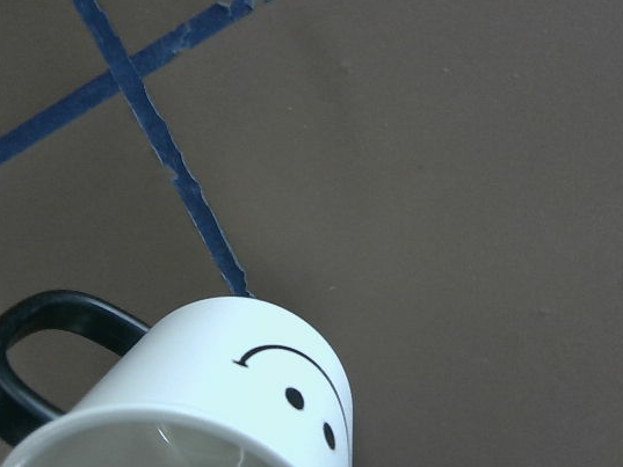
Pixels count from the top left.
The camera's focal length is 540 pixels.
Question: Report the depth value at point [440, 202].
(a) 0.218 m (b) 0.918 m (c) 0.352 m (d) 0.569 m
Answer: a

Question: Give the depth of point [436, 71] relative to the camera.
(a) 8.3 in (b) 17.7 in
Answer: a

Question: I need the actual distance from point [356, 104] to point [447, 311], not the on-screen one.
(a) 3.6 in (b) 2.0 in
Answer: a

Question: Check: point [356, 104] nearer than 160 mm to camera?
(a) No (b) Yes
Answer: a

